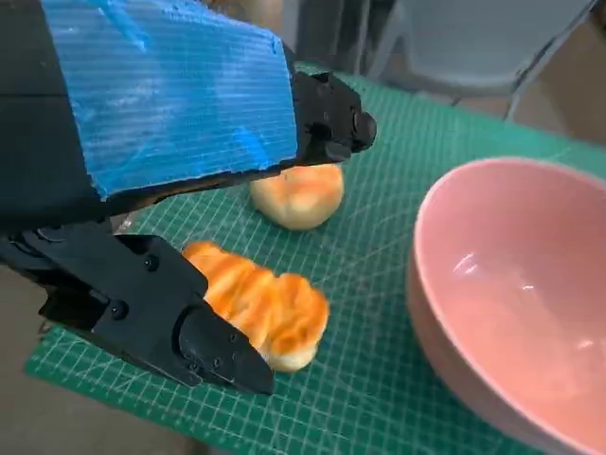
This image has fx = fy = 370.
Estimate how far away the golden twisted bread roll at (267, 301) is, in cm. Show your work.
Real size ~ 10.4 cm
Endpoints: (207, 242), (316, 349)
Size in pixels = sqrt((316 - 207)**2 + (349 - 242)**2) = 153 px
Distance = focal length * real size / size in pixels = 370 * 10.4 / 153 = 25.2 cm
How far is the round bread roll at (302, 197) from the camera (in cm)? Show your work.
Real size ~ 7.9 cm
Endpoints: (253, 202), (343, 194)
Size in pixels = sqrt((343 - 253)**2 + (202 - 194)**2) = 90 px
Distance = focal length * real size / size in pixels = 370 * 7.9 / 90 = 32.5 cm
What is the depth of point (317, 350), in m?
0.265
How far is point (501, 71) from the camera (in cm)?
93.3
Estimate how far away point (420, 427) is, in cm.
24.2
